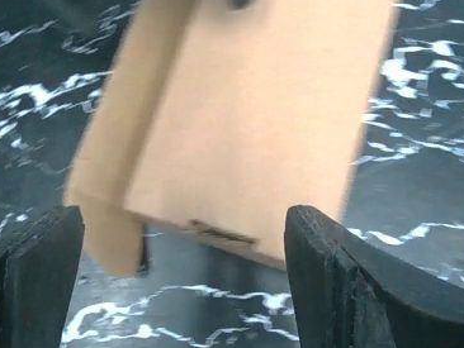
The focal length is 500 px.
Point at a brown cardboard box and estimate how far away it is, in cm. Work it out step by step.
Position in the image: (226, 123)
Edge pixels: (117, 55), (361, 124)
Size in the image = √((361 − 117)² + (124 − 55)²) = 254 px
True size ≈ 12.7 cm
Distance from the camera = focal length × true size / size in the image = 500 × 12.7 / 254 = 25.0 cm
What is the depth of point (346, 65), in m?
0.229
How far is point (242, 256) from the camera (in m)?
0.260
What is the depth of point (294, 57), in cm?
23.2
